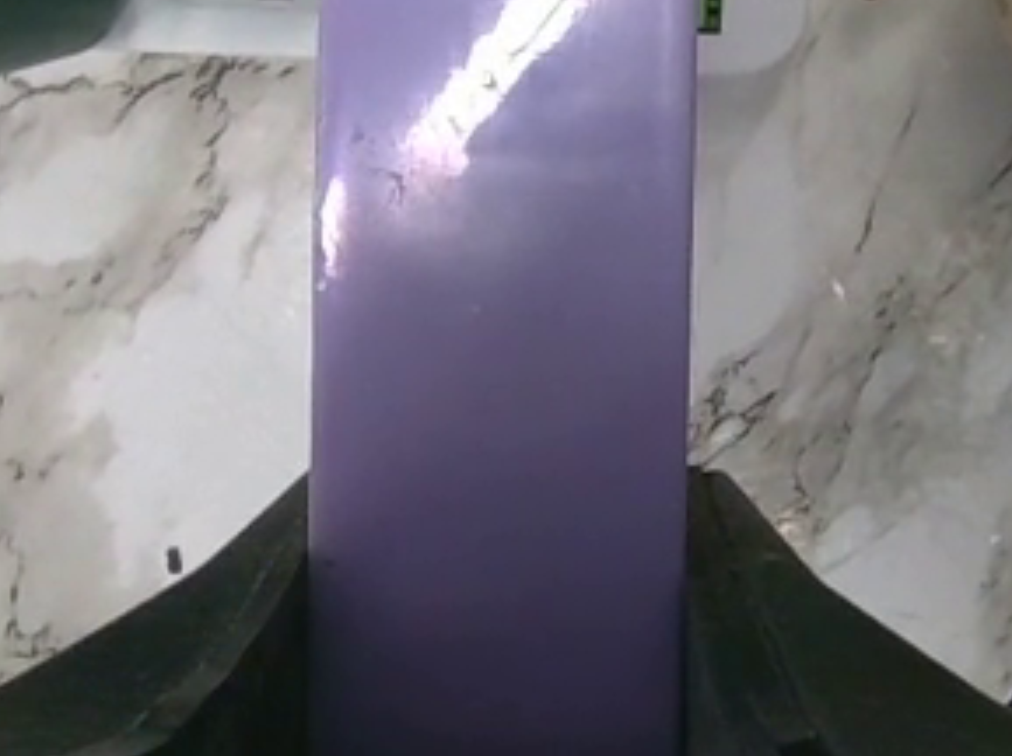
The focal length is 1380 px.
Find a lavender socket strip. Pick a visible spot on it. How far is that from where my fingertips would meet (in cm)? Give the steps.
Where the fingertips would meet: at (524, 497), depth ≈ 14.9 cm
Lavender socket strip: at (509, 47), depth ≈ 11.1 cm
Forward = object depth - fingertip depth = 11.1 - 14.9 = -3.8 cm
Right of the fingertips ≈ 0.0 cm
Down from the fingertips ≈ -4.1 cm
Straight-line distance = √(forward² + right² + down²) = √((-3.8)² + 0.0² + (-4.1)²) = 5.6 cm
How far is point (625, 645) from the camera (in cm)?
11.6
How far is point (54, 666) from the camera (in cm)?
9.0
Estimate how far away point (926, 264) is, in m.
0.232
